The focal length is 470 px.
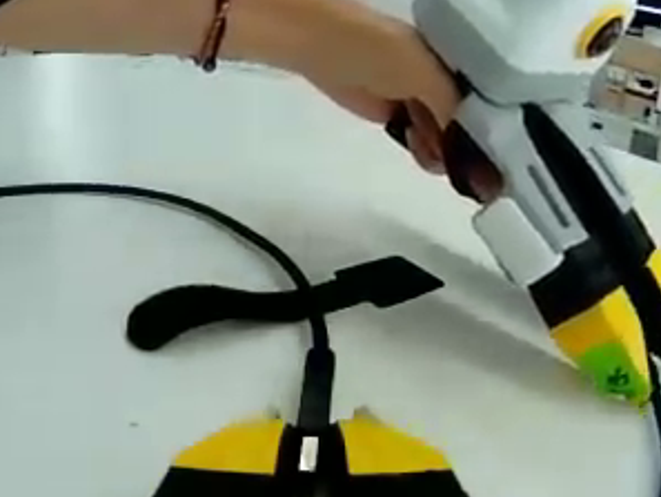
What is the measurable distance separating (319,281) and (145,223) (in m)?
0.101

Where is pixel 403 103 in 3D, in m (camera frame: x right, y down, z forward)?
(0.038, -0.073, 0.230)

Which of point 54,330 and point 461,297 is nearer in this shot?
point 54,330

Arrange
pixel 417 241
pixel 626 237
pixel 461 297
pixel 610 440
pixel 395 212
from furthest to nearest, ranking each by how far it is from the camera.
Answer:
pixel 395 212 → pixel 417 241 → pixel 461 297 → pixel 626 237 → pixel 610 440

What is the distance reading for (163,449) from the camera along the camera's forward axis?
0.373ft

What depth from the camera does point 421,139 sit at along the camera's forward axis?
0.228 meters

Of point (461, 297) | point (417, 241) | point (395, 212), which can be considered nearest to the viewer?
point (461, 297)

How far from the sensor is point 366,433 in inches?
4.01

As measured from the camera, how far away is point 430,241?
268 millimetres

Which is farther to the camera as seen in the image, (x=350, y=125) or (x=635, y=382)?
(x=350, y=125)

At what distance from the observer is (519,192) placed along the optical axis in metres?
0.153

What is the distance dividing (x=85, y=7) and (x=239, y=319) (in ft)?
0.501

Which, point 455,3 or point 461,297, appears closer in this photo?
point 455,3

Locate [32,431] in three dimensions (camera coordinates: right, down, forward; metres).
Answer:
(-0.082, 0.054, 0.106)

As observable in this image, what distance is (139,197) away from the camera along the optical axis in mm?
269

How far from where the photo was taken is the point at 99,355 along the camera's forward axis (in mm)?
142

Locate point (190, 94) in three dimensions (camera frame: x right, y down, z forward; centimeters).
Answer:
(-20.9, -22.7, 65.2)

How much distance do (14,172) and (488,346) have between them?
312mm

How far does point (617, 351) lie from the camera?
0.464ft

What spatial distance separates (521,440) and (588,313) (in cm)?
5.0

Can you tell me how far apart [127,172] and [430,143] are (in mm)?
209

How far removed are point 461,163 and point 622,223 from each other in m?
0.074

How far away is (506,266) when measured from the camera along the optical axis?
159 mm
